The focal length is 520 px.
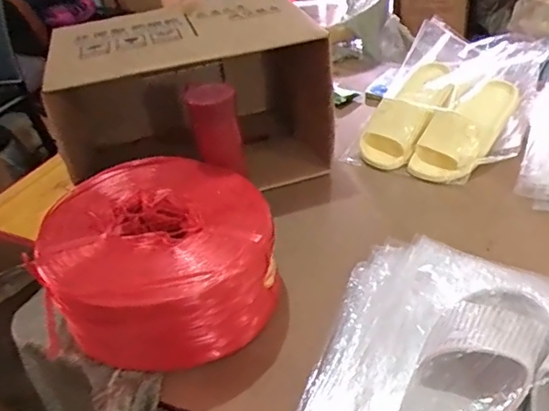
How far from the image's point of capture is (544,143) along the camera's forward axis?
873 millimetres

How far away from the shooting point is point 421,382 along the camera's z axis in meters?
0.508

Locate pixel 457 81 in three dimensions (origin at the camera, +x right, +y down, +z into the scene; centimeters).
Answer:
(34.9, -23.8, 96.6)

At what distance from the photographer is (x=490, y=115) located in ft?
2.898

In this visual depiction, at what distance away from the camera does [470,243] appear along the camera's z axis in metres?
0.732

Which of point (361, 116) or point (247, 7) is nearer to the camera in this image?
point (247, 7)

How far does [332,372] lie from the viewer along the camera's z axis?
57.1 cm

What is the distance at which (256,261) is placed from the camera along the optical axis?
1.917 ft

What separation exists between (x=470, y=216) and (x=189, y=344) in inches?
18.27

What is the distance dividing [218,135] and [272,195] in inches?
7.84

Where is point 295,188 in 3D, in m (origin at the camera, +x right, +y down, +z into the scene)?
(0.035, -0.028, 0.870)

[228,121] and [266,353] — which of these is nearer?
[266,353]

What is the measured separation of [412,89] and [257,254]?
0.524m

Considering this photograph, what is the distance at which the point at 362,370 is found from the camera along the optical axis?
56.0 centimetres

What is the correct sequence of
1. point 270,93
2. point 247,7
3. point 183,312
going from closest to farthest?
point 183,312
point 247,7
point 270,93

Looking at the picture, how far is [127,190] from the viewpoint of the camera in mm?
687

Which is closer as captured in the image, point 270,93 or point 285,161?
point 285,161

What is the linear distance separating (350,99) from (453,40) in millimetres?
254

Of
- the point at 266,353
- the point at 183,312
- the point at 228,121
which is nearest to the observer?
the point at 183,312

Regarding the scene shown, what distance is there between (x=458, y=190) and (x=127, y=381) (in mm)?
566

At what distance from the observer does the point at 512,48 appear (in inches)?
39.03

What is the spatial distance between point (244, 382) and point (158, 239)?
192 millimetres

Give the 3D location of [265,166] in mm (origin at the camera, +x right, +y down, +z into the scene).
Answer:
(-16, -69, 926)
